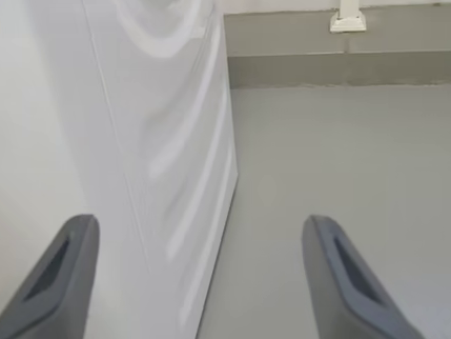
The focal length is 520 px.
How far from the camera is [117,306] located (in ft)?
1.212

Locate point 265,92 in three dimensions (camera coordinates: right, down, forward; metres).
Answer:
(0.080, -0.148, 1.006)

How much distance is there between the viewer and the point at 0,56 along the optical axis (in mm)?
255

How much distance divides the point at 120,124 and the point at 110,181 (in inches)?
1.56

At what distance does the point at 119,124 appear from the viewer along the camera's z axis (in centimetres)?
34.0

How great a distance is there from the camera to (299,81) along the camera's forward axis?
3.313 feet

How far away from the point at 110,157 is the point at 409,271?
436 mm

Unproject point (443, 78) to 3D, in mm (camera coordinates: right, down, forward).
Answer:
(398, -167, 964)

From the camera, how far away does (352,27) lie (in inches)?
40.53

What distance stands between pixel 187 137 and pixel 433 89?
62.2cm

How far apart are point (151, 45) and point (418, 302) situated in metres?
0.416

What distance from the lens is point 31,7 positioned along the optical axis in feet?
0.778

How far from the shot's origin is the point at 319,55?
38.47 inches

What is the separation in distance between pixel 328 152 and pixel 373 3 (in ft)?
1.515

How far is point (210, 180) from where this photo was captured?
0.591 meters

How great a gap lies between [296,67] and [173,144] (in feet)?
1.951

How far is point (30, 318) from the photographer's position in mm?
74

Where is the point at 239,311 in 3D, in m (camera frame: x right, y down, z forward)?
(0.016, 0.163, 0.605)
